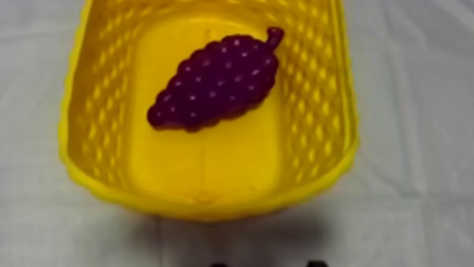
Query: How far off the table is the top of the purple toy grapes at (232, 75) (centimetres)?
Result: 4.8 cm
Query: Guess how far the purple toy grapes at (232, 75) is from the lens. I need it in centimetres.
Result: 29.3 cm
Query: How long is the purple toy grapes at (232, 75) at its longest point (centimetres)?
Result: 10.2 cm
